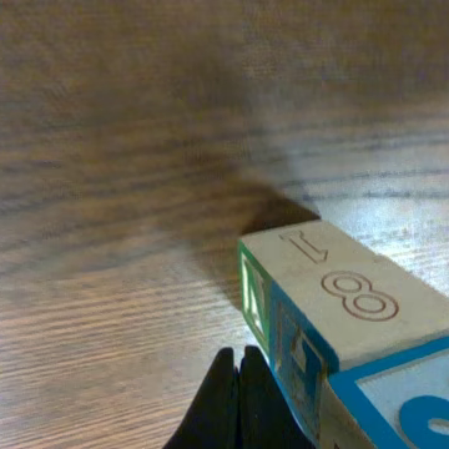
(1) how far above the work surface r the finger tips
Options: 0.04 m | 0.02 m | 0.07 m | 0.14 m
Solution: 0.04 m
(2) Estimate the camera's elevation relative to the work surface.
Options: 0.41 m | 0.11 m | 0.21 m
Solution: 0.11 m
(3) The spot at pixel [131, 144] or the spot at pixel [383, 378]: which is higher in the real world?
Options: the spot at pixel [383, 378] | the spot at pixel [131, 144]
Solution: the spot at pixel [383, 378]
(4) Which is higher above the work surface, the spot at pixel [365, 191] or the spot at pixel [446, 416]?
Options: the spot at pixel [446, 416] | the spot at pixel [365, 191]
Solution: the spot at pixel [446, 416]
